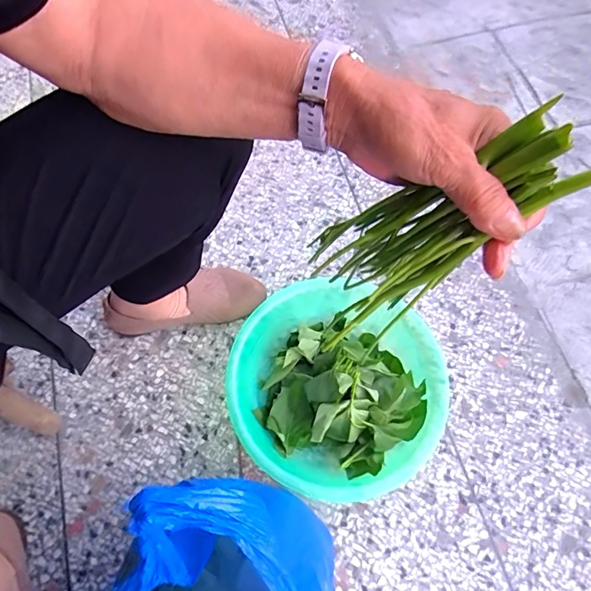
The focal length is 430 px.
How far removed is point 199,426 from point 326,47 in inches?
21.17

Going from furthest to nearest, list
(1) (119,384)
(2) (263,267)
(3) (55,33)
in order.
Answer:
1. (2) (263,267)
2. (1) (119,384)
3. (3) (55,33)

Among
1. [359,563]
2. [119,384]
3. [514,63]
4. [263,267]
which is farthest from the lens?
[514,63]

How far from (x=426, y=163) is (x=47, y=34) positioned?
9.57 inches

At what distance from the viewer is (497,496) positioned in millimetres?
614

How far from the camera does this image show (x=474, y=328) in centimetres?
70.2

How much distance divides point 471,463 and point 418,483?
0.083 metres

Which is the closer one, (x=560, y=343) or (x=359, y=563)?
(x=359, y=563)

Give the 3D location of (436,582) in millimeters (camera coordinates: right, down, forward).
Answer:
(183, 374, 577)

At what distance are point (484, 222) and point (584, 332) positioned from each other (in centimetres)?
56.8

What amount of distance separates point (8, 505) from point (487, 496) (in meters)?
0.660

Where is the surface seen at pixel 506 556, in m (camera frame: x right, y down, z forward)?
(0.279, 0.345, 0.587)

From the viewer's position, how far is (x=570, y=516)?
60.5cm

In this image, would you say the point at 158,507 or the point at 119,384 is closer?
the point at 158,507

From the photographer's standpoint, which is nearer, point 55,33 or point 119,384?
point 55,33

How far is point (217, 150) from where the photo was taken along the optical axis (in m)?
0.363

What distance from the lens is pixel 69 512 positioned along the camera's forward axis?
598 millimetres

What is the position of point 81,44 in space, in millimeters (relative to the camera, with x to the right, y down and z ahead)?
(-138, -161, 274)

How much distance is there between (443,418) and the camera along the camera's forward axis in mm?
651

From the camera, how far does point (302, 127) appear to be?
28.2 centimetres

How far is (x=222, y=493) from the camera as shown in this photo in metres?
0.317

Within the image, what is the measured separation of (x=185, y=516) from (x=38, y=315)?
0.235 metres

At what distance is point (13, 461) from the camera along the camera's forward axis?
618mm
